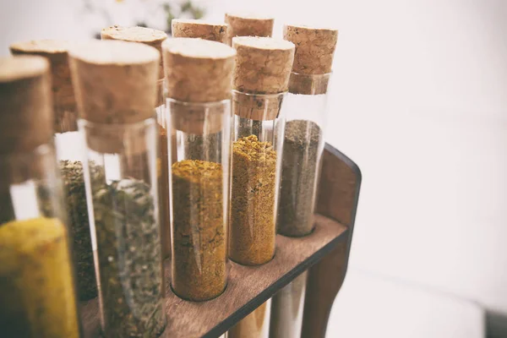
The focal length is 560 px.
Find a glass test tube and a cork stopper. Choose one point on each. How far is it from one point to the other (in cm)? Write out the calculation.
Glass test tube: pixel (118, 188), depth ≈ 19.5 cm
Cork stopper: pixel (114, 87), depth ≈ 17.6 cm
Gap in the image plane ≈ 3.2 cm
Depth gap = 19.5 - 17.6 = 1.9 cm
Straight-line distance = √(gap in the image plane² + depth gap²) = √(3.2² + 1.9²) = 3.7 cm
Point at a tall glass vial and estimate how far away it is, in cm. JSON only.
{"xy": [200, 162], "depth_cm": 22.2}
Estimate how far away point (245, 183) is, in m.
0.24
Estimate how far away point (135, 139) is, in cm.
18.8
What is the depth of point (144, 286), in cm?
20.5
